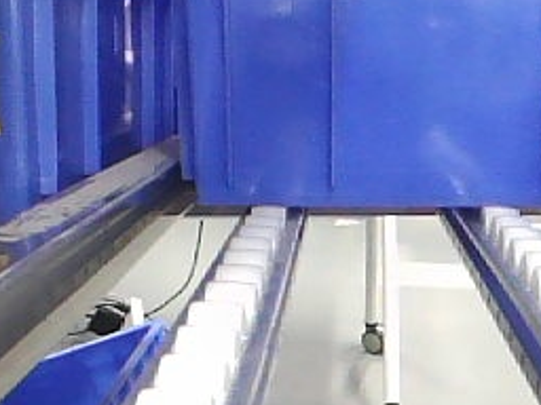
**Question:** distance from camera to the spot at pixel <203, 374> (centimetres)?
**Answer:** 35.6cm

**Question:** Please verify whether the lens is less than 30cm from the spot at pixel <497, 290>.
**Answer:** no

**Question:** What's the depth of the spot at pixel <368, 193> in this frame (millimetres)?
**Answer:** 661mm

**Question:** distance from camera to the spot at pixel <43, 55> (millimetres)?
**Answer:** 611mm

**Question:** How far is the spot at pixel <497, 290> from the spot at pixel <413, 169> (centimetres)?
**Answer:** 14.1cm

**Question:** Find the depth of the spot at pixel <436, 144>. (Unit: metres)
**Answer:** 0.664m

